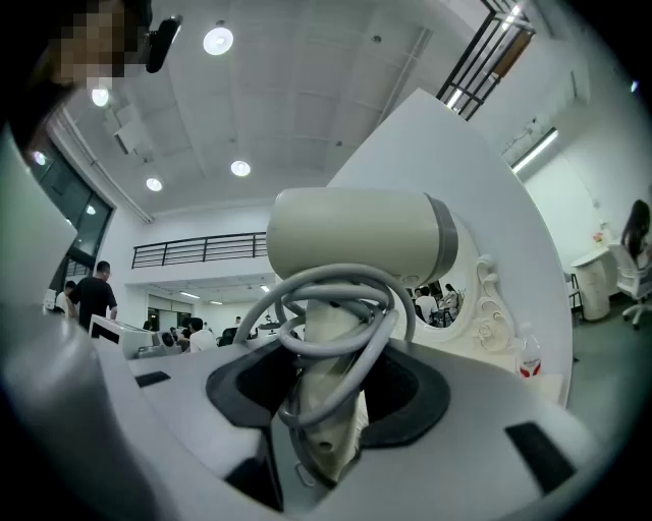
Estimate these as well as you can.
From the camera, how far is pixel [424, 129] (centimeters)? 52.0 centimetres
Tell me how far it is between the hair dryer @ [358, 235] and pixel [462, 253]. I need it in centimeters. 59.1 centimetres
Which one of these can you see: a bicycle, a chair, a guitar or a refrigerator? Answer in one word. Chair
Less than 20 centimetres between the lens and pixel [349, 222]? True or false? true
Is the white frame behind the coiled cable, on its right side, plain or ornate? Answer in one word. Ornate
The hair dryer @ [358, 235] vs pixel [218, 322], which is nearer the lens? the hair dryer @ [358, 235]
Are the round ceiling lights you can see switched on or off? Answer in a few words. They are switched on
